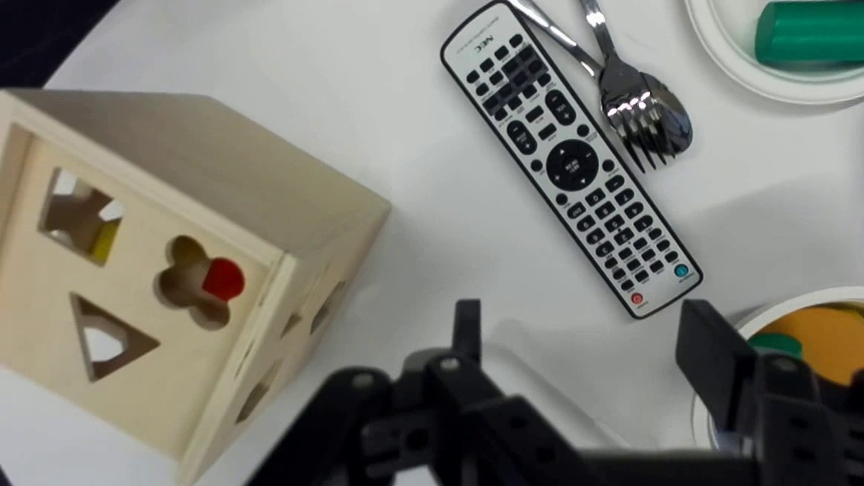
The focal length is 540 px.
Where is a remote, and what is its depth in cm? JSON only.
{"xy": [573, 163], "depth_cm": 31.4}
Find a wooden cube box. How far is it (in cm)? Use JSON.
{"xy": [186, 261], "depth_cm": 24.8}
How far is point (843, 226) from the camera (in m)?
0.326
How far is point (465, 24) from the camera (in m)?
0.298
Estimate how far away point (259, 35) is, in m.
0.332
